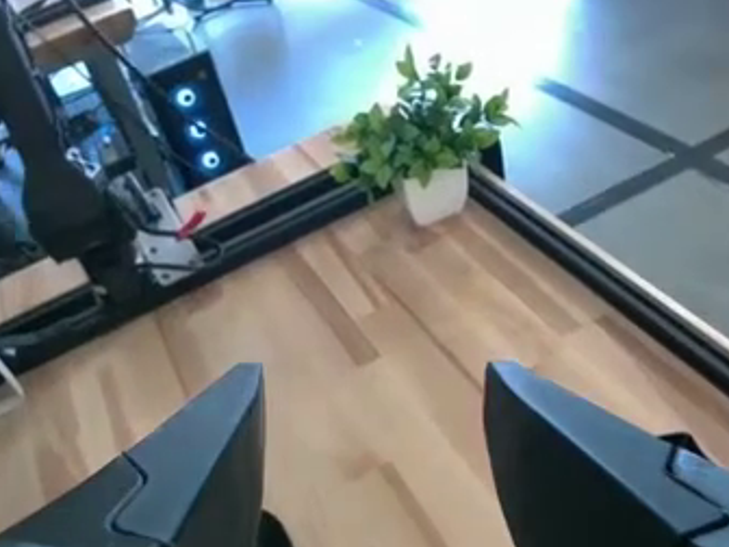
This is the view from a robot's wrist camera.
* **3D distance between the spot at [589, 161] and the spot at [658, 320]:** 1.74 meters
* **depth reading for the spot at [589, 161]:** 2.21 meters
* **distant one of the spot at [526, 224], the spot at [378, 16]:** the spot at [378, 16]
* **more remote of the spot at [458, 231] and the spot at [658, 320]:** the spot at [458, 231]
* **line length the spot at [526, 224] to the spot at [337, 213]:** 0.21 meters
